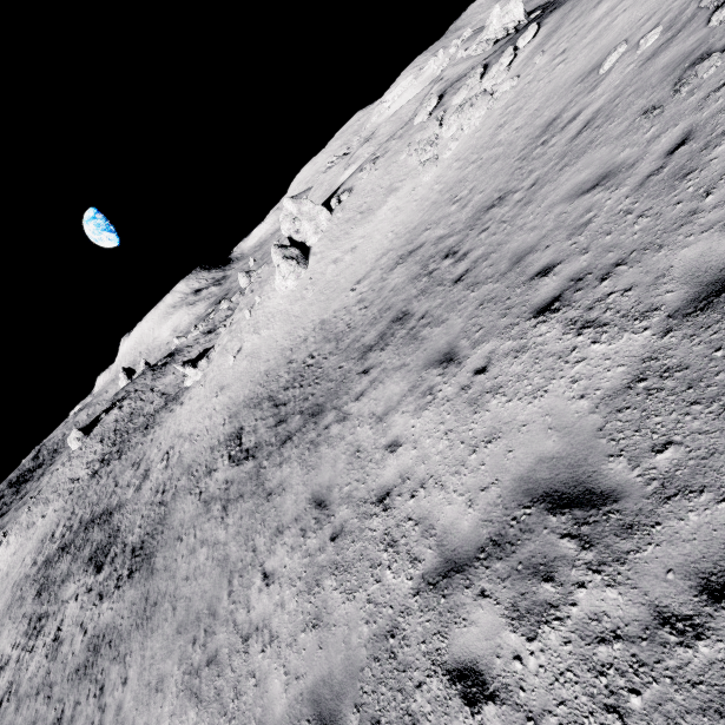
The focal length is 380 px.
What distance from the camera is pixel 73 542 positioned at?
2919 cm

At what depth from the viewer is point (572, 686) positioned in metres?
2.83

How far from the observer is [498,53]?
19171 millimetres

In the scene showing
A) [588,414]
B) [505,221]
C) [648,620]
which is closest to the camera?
[648,620]

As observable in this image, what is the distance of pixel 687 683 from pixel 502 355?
4.27 metres

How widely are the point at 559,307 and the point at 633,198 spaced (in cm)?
199

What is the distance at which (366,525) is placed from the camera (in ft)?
22.1

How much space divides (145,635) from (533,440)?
13.5 meters

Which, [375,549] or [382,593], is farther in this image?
[375,549]

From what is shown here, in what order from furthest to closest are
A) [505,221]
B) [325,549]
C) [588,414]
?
[505,221], [325,549], [588,414]

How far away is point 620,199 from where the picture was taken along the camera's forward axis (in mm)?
5829

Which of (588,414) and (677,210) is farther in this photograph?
(677,210)

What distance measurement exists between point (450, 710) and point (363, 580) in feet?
8.04

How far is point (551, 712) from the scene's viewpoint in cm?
287

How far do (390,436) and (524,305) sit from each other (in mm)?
3563

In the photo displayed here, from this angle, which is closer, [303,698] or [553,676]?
[553,676]

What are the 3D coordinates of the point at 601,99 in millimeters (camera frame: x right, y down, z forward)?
(5577, -6130, 8693)

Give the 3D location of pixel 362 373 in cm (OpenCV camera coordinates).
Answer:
(0, 32, 1146)

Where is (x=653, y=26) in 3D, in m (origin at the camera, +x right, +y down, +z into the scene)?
(6.60, -7.62, 8.43)

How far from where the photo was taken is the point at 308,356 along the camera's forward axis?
57.5ft

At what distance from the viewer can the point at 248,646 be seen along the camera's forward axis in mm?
7428

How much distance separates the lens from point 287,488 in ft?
34.9

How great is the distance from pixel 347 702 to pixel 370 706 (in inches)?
19.6
